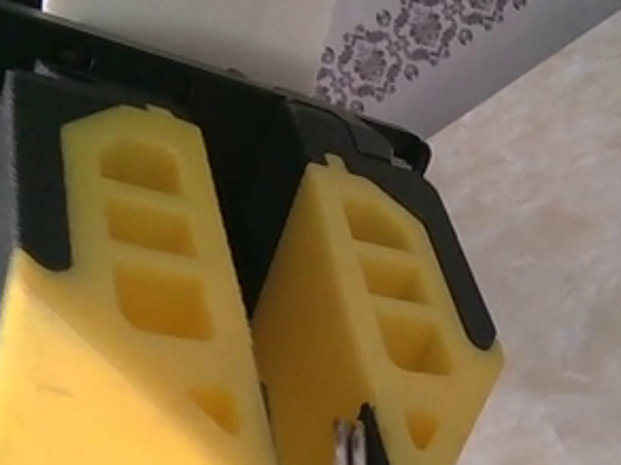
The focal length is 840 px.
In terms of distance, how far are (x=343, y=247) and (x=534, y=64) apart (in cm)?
74.4

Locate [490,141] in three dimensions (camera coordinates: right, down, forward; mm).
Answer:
(148, -74, 694)

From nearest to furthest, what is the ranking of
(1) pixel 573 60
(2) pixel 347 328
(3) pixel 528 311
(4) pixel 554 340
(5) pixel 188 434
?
(5) pixel 188 434 → (2) pixel 347 328 → (4) pixel 554 340 → (3) pixel 528 311 → (1) pixel 573 60

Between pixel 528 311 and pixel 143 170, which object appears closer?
pixel 143 170

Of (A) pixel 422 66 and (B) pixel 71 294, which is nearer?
(B) pixel 71 294

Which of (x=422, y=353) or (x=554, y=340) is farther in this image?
(x=554, y=340)

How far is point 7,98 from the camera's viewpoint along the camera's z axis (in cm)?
10.9

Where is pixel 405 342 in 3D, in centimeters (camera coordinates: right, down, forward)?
(1.3, 1.5, 11.3)

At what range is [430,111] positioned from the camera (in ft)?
2.630

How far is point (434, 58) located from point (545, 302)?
1.135 ft

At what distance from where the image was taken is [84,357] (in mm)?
83

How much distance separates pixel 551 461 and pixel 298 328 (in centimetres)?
32.9

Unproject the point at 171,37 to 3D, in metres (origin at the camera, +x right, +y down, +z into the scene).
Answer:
(-0.024, -0.034, 0.152)

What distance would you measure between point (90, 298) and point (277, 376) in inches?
1.69

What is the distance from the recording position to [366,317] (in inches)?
4.30

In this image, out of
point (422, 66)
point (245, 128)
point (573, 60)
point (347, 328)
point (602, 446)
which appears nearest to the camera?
point (347, 328)

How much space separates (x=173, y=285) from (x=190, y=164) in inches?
0.95

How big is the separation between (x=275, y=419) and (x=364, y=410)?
0.086ft

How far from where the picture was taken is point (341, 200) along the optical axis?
12.7cm

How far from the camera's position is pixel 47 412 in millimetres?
85

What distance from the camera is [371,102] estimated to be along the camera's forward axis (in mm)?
783

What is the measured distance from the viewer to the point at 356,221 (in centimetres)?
12.8

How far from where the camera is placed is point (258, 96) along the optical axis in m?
0.145
